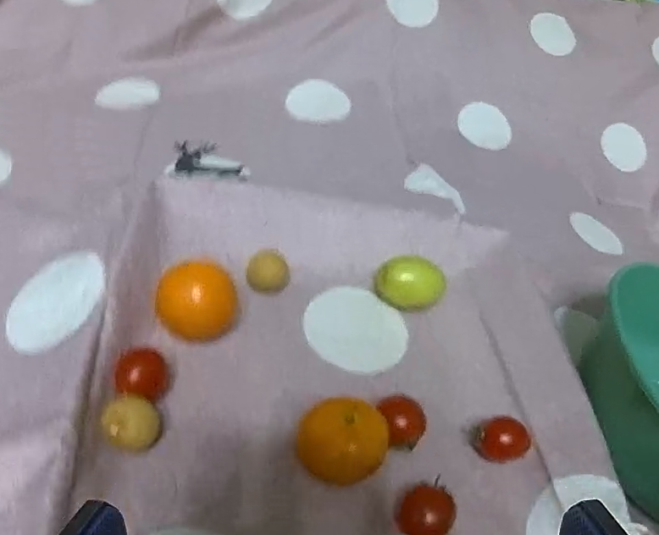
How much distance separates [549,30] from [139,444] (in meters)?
0.692

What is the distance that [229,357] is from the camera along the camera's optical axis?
28.8cm

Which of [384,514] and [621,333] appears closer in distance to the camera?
[384,514]

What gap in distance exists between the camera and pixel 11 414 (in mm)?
207

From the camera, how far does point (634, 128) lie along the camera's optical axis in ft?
1.981

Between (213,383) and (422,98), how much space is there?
44.4 cm

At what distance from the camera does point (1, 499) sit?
176mm

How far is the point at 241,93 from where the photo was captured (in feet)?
1.783

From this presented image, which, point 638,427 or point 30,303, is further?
point 30,303

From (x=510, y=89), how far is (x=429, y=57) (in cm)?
11.1

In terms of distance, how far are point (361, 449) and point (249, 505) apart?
6.0 cm

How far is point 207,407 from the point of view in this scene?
0.260 m

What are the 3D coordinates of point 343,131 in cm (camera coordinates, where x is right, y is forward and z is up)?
(1.4, 52.4, 14.0)

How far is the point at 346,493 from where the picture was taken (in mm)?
239

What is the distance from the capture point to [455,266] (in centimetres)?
38.2

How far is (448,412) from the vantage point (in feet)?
0.953

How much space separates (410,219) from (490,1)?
16.79 inches

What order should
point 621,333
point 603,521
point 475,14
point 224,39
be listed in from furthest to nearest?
1. point 475,14
2. point 224,39
3. point 621,333
4. point 603,521

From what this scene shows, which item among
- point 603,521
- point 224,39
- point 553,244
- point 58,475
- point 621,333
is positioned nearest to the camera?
point 603,521

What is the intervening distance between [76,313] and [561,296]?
36.0 centimetres

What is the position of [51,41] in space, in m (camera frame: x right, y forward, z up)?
(-0.310, 0.491, 0.268)

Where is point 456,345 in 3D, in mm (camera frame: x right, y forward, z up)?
(83, 331, -50)
